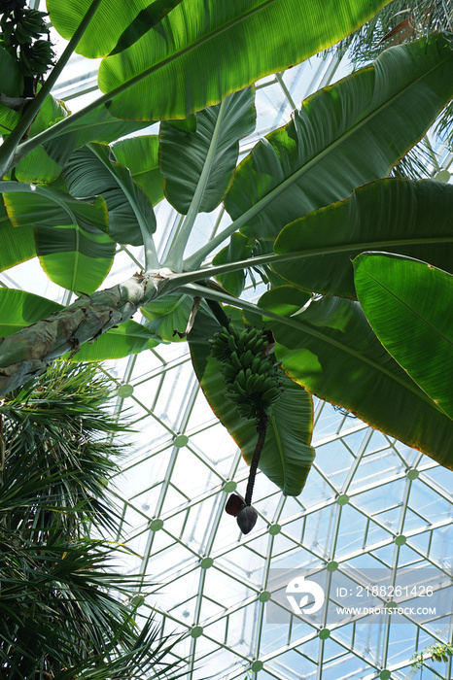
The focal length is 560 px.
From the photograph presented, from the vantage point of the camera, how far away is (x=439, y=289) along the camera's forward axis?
284 cm

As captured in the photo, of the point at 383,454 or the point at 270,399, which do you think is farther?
the point at 383,454

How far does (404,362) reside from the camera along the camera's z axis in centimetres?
318

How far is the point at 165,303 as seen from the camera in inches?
200

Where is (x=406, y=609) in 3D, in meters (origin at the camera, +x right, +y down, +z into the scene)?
(6.22, 9.30, 19.19)

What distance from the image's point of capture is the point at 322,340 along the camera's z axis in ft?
15.4

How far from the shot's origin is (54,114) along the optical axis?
4.39 meters

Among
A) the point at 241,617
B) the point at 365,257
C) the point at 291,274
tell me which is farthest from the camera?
the point at 241,617

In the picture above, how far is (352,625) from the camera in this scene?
18.8 m

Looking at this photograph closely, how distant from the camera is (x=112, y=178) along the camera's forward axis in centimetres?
436

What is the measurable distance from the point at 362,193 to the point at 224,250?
50.0 inches

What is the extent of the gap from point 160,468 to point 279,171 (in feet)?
38.8

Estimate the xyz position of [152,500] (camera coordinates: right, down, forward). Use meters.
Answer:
(-2.03, 4.40, 15.21)

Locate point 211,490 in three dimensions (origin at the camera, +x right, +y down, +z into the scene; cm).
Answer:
(-43, 426, 1580)

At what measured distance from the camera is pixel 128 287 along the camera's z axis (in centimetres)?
346

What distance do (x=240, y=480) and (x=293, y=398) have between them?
11.3m

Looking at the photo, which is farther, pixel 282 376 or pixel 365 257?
pixel 282 376

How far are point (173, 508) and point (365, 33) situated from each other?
1262 cm

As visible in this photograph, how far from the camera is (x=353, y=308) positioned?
4641 mm

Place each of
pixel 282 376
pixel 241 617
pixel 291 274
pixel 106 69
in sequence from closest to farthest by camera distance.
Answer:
pixel 106 69, pixel 291 274, pixel 282 376, pixel 241 617

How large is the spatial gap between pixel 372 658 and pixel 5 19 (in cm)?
2151

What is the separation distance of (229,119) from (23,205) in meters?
1.86

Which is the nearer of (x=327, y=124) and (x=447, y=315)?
(x=447, y=315)
